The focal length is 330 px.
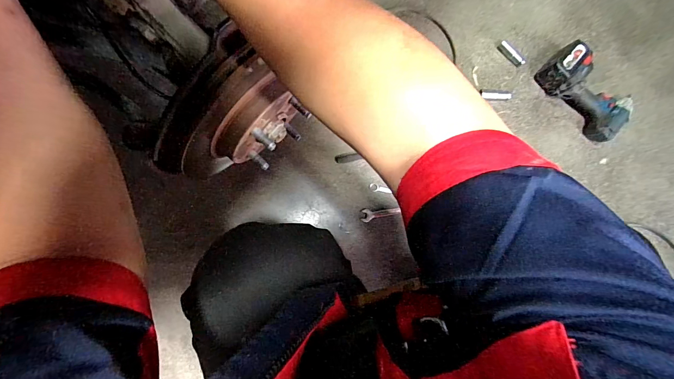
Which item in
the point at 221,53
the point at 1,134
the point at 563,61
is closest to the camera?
the point at 1,134

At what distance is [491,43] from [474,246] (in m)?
0.87

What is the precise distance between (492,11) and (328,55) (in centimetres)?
88.7

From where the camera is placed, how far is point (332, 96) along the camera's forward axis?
22.6cm

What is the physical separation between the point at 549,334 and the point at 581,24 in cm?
108.3

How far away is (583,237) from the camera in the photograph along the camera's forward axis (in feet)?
0.54

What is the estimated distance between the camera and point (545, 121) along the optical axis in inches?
33.53

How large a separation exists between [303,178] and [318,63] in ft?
1.93

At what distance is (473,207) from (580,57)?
862 millimetres

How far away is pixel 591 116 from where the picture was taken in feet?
2.73

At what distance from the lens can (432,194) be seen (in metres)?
0.20

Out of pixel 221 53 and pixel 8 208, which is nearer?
pixel 8 208

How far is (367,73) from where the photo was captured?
0.21 metres

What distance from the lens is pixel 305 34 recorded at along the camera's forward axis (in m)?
0.21

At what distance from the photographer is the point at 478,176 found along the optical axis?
0.19 m

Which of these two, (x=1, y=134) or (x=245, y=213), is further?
(x=245, y=213)

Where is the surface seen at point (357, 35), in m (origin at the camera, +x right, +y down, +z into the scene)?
(0.013, -0.096, 0.205)

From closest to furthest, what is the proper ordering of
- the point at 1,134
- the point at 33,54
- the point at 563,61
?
1. the point at 1,134
2. the point at 33,54
3. the point at 563,61

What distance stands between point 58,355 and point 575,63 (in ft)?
3.35

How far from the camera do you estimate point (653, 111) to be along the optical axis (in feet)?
2.81

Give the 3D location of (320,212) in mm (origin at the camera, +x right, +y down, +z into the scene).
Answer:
(-40, 55, 786)

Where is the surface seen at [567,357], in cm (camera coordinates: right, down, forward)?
(8.4, 6.1, 12.0)
